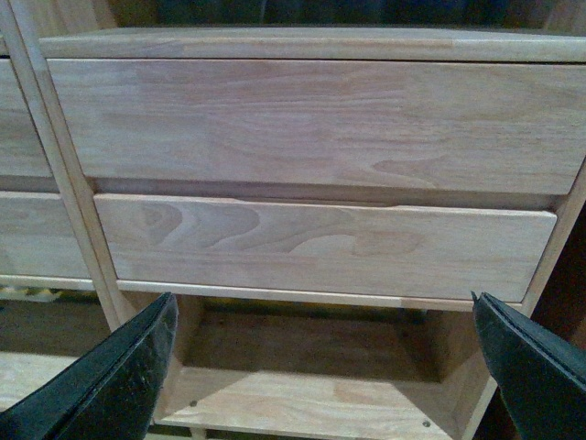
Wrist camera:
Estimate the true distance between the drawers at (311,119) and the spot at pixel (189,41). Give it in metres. 0.139 m
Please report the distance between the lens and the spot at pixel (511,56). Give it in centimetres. 32.8 cm
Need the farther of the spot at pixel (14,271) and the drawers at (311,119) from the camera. the spot at pixel (14,271)
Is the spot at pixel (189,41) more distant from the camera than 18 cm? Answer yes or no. yes
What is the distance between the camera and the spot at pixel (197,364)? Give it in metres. 0.846 m
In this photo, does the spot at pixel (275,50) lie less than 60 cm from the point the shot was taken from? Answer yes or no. yes
